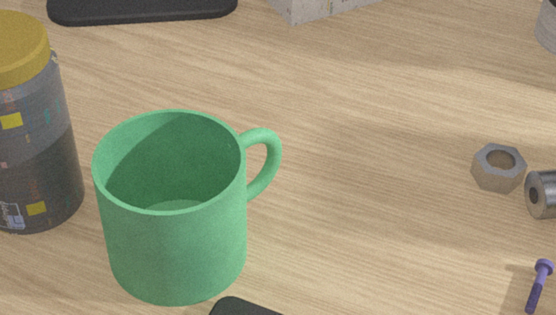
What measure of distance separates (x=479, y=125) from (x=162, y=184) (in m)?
0.25

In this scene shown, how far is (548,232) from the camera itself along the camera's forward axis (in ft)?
1.69

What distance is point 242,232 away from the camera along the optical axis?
46.4cm

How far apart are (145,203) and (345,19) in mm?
279

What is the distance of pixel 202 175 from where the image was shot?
0.51 m

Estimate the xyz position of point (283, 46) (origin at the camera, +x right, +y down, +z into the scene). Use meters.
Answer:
(0.005, -0.094, 0.661)

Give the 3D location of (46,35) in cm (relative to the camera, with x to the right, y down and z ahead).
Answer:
(-13.1, -6.9, 43.9)

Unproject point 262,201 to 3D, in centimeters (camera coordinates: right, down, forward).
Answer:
(-1.1, 3.0, 53.0)

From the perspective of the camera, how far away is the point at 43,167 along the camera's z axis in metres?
0.47

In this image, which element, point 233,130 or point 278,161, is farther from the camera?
point 278,161

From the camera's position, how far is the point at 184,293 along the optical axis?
0.46m

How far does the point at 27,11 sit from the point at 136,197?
0.908 ft

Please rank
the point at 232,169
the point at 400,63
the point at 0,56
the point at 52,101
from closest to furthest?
the point at 0,56
the point at 52,101
the point at 232,169
the point at 400,63

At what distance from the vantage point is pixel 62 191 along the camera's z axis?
1.605 ft

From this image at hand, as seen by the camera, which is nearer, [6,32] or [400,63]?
[6,32]

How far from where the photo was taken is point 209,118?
0.47 meters

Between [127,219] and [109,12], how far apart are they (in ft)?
1.02

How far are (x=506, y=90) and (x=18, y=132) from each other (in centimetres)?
38.1

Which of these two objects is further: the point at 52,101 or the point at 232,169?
the point at 232,169

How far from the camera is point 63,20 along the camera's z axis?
2.195 feet

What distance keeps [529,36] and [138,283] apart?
417 millimetres

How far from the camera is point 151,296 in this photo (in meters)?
0.46

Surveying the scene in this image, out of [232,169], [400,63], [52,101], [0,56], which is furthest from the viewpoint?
[400,63]
